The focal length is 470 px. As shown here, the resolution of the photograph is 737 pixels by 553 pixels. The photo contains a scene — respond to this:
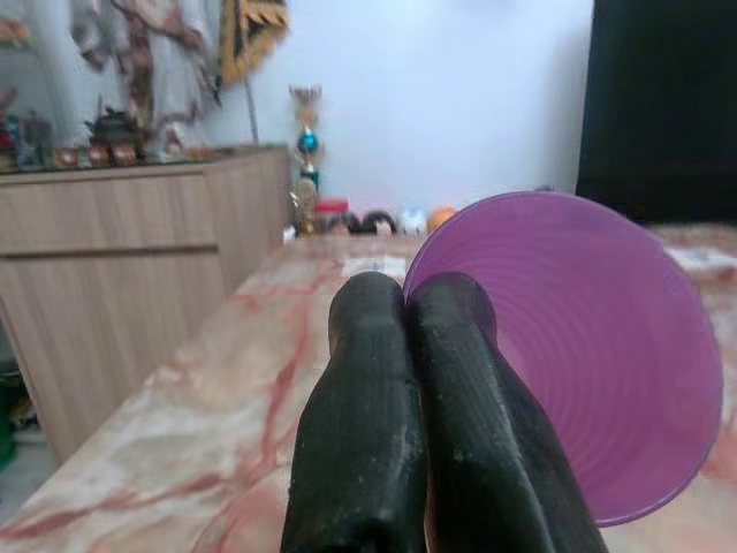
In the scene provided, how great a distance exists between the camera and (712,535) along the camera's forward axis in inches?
10.30

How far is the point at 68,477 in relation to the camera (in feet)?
1.066

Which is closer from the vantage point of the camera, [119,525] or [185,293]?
[119,525]

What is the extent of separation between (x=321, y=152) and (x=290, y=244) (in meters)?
0.607

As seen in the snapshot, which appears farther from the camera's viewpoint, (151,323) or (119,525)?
(151,323)

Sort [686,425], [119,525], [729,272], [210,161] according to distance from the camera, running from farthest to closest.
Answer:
[210,161], [729,272], [119,525], [686,425]

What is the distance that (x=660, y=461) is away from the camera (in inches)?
3.97

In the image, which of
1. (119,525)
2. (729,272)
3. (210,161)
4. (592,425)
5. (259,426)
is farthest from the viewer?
(210,161)

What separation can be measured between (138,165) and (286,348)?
654mm

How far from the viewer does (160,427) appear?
0.375 m

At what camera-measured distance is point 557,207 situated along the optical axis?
11.4 centimetres

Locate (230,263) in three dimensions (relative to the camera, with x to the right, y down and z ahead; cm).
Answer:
(-30.8, -2.6, 99.7)

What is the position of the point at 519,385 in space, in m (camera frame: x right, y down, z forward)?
(0.021, 0.016, 0.067)

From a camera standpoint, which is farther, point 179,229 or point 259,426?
point 179,229

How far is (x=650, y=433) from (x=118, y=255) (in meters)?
1.062

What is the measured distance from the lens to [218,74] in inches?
52.84

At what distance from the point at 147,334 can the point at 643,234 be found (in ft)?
3.603

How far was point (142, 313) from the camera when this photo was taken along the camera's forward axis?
1.018 m

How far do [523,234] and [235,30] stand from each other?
1.436m

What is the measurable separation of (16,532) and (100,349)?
0.879m

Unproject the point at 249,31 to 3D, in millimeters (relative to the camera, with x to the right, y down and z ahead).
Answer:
(-358, -704, 1322)

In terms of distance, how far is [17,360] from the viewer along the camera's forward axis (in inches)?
42.80

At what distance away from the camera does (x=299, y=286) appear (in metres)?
0.690
